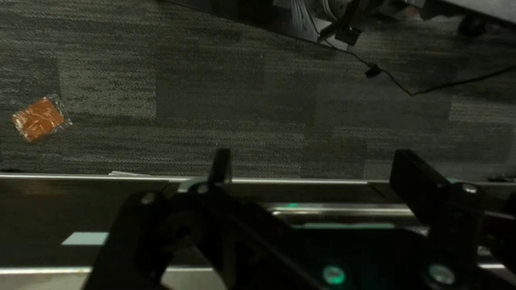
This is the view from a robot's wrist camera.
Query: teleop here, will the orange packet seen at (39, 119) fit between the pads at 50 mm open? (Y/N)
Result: N
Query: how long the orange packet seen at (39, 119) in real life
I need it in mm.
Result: 153 mm
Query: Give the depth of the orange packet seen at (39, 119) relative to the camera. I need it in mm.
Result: 879 mm
